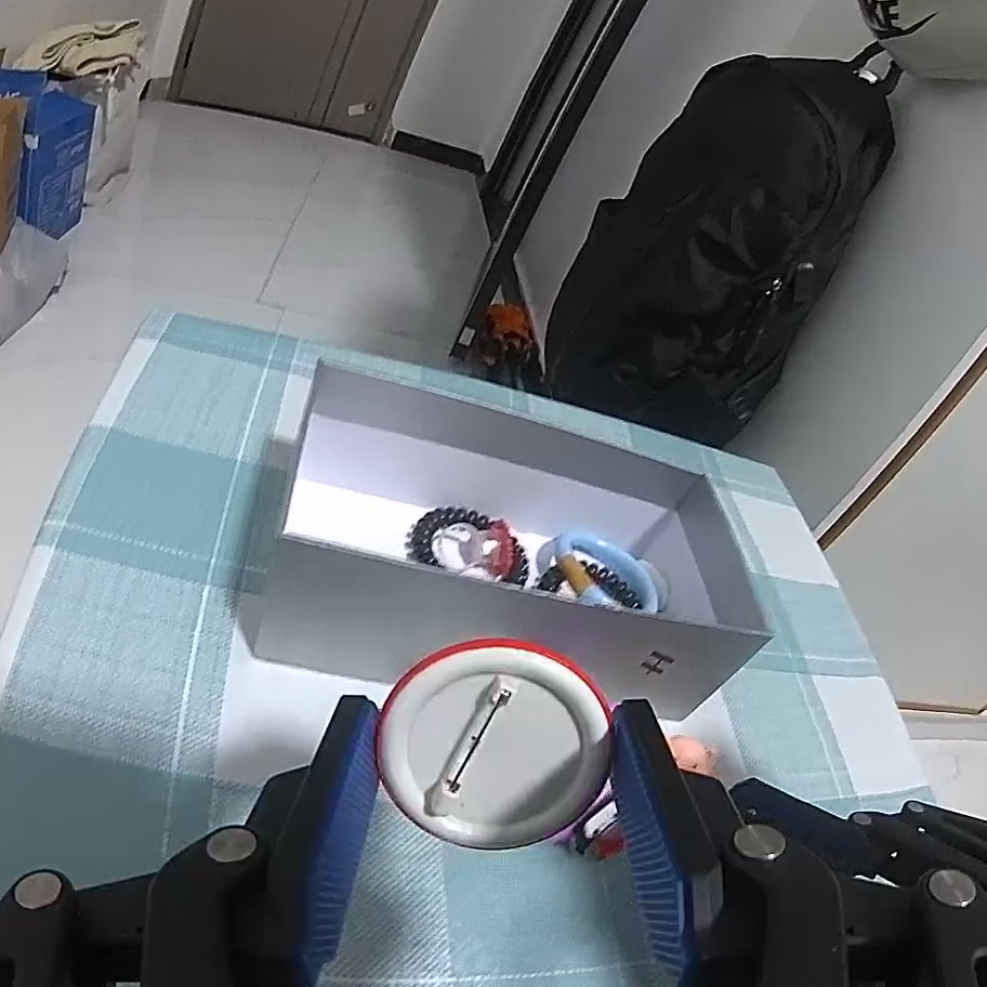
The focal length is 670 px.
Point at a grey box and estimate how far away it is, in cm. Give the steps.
Pixel: (386, 450)
Opposite edges: (283, 508), (764, 617)
Size in the image = √((764 - 283)² + (617 - 508)²) = 493 px
True size ≈ 20.0 cm
Depth = focal length · true size / size in the image = 670 · 20.0 / 493 = 27.2 cm
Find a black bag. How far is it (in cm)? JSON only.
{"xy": [687, 294], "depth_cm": 52.6}
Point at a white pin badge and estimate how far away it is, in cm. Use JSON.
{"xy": [495, 753], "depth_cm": 10.9}
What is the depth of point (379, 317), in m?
1.24
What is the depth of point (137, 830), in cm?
16.2
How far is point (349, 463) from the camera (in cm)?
27.8
